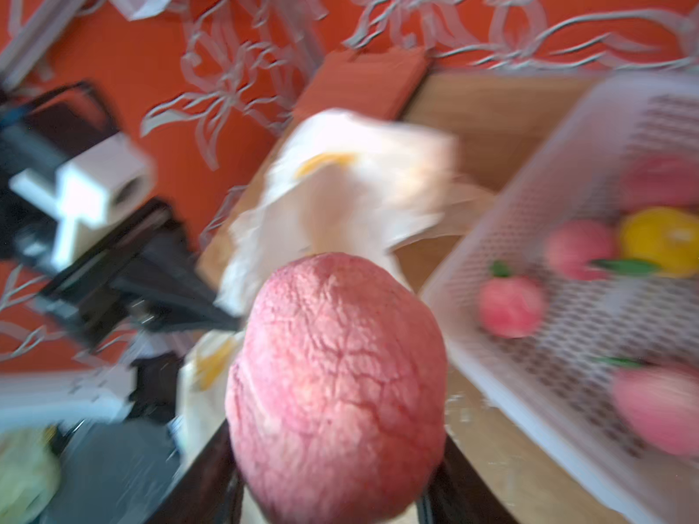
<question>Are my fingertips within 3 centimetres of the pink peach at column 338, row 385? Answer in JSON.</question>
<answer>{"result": false}</answer>
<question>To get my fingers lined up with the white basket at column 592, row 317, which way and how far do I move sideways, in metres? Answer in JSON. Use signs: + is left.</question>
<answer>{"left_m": -0.288}</answer>
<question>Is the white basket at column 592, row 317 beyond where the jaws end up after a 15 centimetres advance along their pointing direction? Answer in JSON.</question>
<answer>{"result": true}</answer>
